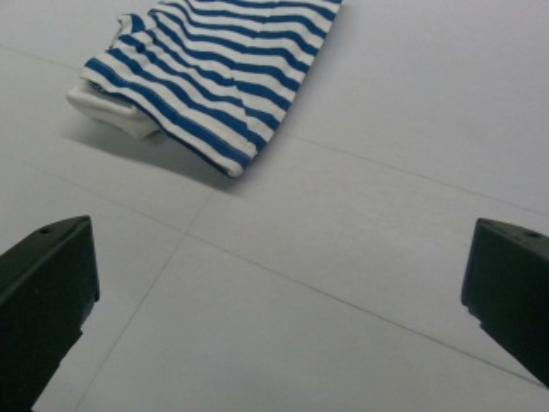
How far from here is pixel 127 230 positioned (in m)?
0.210

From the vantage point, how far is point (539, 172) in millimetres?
234

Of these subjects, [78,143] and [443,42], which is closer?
[78,143]

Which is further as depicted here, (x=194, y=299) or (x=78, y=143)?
(x=78, y=143)

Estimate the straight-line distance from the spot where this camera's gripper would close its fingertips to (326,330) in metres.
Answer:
0.091

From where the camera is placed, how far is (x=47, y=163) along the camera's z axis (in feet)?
0.774

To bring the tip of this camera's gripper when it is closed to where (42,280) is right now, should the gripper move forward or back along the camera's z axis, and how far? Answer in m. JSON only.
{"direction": "back", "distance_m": 0.048}

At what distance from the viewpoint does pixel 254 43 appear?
272mm

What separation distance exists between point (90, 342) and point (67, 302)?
0.398ft

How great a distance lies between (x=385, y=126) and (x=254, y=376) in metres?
0.176

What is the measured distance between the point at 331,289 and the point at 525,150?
15.6 cm

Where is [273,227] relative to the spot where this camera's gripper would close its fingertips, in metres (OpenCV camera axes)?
(0.000, 0.006, 0.099)

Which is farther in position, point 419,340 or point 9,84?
point 9,84

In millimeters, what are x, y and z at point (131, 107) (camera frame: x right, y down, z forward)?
(-84, -58, 212)

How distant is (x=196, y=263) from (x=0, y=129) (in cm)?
18.6

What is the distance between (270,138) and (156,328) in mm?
127

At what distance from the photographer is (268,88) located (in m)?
0.243

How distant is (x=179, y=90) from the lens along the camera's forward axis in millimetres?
231

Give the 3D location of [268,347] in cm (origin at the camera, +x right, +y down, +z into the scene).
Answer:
(-0.3, 6.7, 17.7)

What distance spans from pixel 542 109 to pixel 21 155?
0.353 meters

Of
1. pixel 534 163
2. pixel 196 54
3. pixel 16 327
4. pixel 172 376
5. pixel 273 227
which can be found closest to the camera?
pixel 16 327

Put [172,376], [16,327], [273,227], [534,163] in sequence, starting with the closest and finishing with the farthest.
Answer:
[16,327] → [172,376] → [273,227] → [534,163]

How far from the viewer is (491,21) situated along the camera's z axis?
31.6cm

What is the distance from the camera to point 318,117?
0.259 m

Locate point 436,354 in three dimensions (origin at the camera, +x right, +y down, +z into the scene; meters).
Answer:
(0.074, 0.068, 0.177)

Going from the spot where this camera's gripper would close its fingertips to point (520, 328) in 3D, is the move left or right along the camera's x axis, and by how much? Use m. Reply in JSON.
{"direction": "right", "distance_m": 0.051}

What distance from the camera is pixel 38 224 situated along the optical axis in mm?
211
